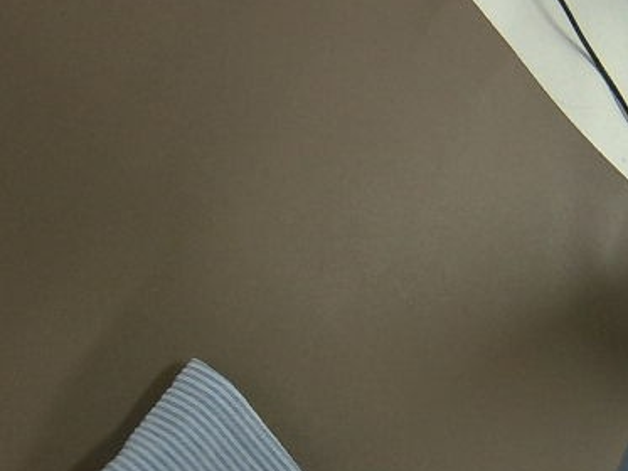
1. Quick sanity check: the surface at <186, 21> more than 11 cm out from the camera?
Yes
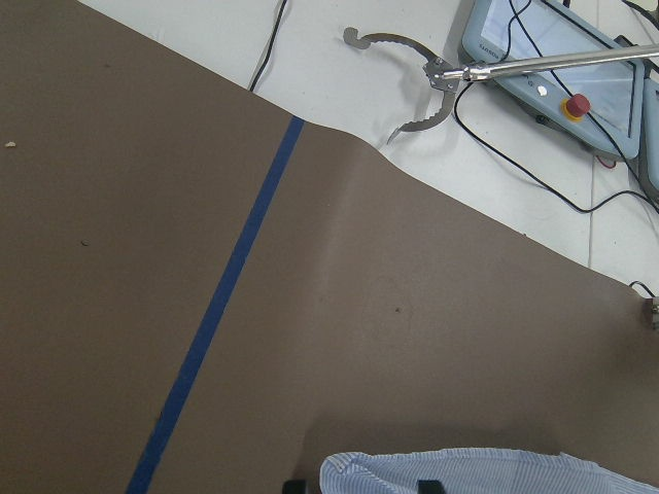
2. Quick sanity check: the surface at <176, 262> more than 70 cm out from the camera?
No
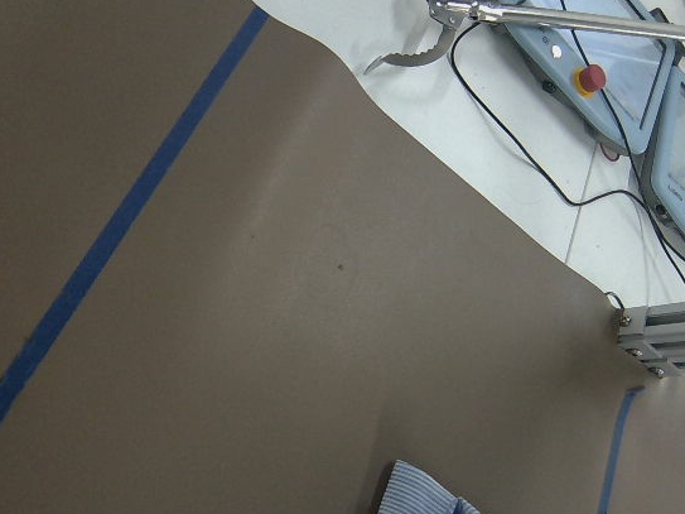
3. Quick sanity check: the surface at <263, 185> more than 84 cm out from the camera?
No
